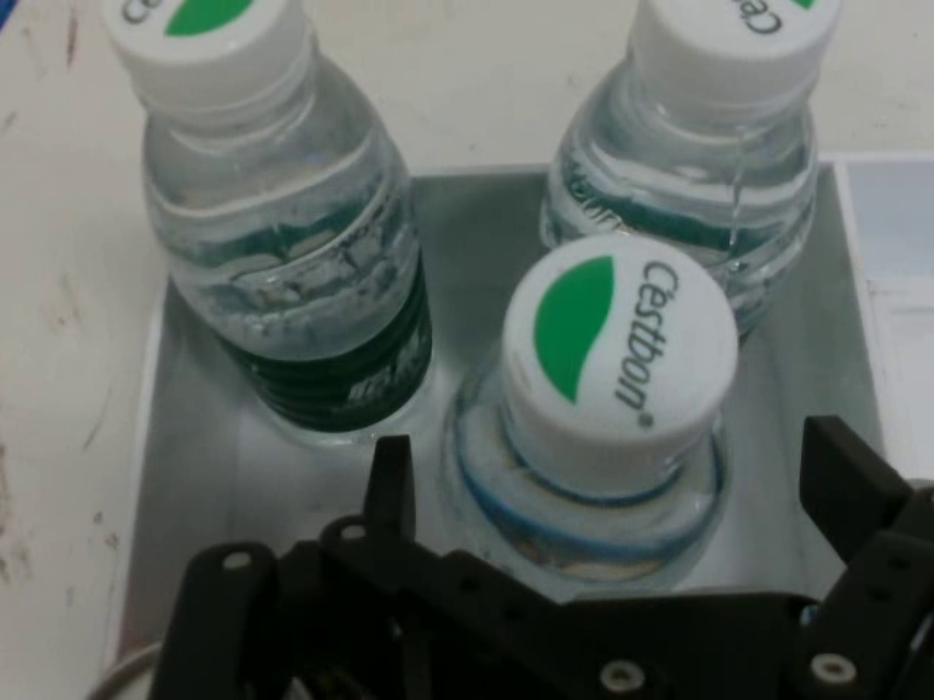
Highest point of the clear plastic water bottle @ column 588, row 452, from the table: 0.191 m
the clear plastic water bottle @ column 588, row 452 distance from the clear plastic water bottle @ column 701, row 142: 0.068 m
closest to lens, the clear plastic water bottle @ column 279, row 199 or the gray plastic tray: the clear plastic water bottle
